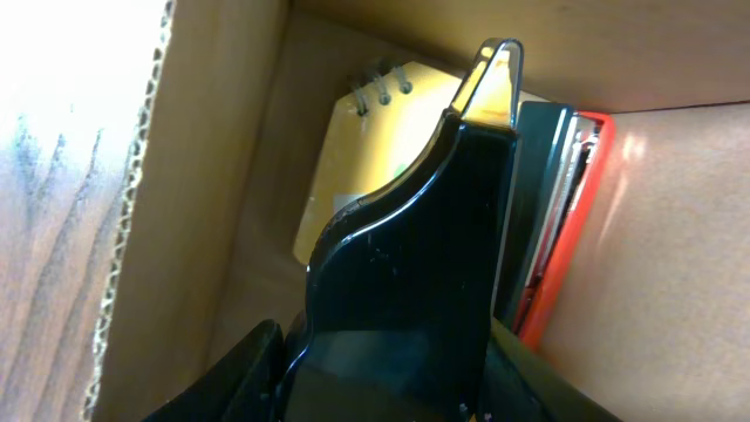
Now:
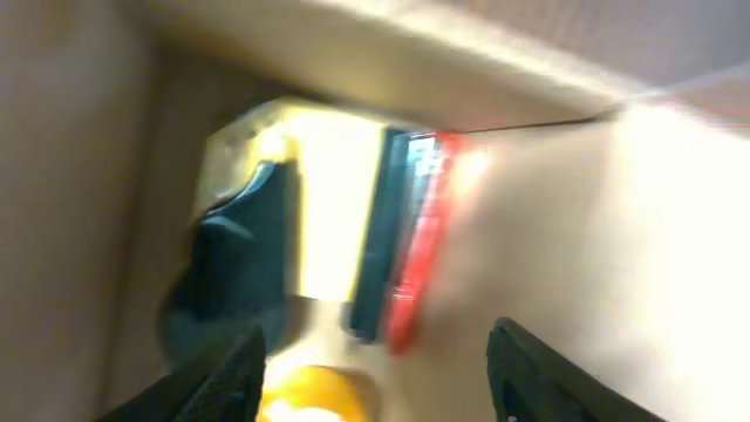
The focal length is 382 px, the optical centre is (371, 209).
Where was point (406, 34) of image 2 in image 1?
out of view
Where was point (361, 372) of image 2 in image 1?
hidden
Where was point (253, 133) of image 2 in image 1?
[389, 98]
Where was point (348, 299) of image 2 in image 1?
hidden
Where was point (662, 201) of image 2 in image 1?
out of view
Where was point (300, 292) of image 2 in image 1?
hidden
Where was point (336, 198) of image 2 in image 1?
hidden
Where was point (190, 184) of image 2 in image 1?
[309, 154]
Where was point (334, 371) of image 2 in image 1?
hidden
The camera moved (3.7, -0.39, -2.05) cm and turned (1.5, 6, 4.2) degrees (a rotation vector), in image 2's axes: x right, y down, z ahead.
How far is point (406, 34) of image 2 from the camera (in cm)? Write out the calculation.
In image 1: out of view, so can't triangulate
Depth by eye ≈ 8.1 cm
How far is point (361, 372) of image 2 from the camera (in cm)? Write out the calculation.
In image 1: hidden, so can't triangulate
Depth by eye ≈ 19.5 cm
